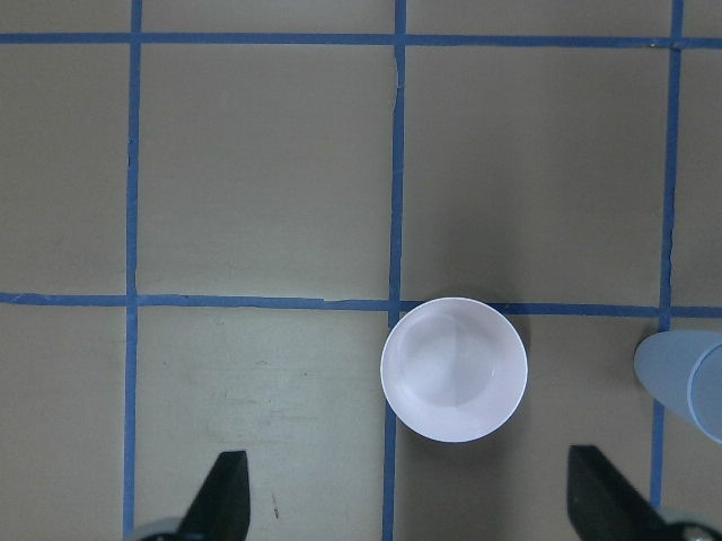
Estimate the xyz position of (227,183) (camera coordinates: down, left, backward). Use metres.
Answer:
(-0.079, 0.126, -0.474)

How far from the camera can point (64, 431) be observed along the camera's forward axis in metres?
0.48

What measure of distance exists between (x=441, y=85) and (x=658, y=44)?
0.634ft

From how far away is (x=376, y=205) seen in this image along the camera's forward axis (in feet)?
1.54

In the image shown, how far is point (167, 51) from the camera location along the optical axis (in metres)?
0.47

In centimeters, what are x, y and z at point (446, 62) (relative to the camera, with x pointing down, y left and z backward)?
(-18.4, -7.1, -46.4)

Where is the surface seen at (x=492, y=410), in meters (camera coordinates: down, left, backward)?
(0.121, -0.108, -0.445)

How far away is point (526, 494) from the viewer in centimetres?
47.2

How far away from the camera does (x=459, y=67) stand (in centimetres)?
46.4

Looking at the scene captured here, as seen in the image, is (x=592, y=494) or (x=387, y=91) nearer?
(x=592, y=494)

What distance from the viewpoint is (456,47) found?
46.4 centimetres

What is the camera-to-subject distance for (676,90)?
45.8 centimetres

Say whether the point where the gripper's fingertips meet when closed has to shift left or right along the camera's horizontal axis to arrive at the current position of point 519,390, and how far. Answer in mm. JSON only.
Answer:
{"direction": "right", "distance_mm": 115}

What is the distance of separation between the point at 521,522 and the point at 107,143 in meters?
0.51

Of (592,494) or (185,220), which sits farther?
(185,220)

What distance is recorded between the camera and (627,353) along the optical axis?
466mm

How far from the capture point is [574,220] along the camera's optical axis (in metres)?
0.46

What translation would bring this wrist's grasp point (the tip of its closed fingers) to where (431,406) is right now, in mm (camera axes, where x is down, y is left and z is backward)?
(65, -47, -309)

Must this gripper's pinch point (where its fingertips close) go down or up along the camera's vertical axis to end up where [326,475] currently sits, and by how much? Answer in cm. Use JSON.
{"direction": "down", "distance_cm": 13.0}

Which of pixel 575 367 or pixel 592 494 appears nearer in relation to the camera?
pixel 592 494

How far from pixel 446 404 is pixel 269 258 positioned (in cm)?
20.7

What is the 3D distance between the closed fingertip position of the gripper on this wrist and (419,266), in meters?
0.32

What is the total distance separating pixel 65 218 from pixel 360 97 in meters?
0.29

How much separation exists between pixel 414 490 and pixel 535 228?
26.2cm

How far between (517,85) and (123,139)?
358 millimetres
